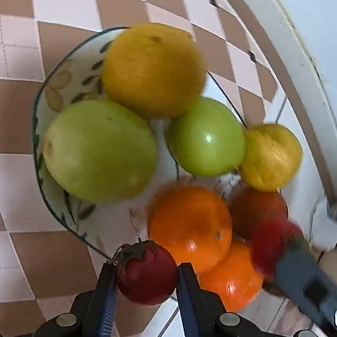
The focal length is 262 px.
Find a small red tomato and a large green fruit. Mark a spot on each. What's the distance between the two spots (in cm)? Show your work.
Small red tomato: pixel (146, 275), depth: about 10.6 cm
Large green fruit: pixel (100, 151), depth: about 13.0 cm
Difference across the image: about 6.1 cm
Depth difference = 13.0 - 10.6 = 2.4 cm
Straight-line distance = sqrt(difference across the image^2 + depth difference^2) = sqrt(6.1^2 + 2.4^2) = 6.6 cm
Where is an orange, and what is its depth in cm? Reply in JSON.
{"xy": [190, 223], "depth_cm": 18.1}
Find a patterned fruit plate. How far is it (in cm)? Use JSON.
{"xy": [52, 91], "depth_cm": 14.7}
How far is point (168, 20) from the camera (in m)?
0.183
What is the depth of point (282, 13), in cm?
24.1
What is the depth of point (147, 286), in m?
0.106
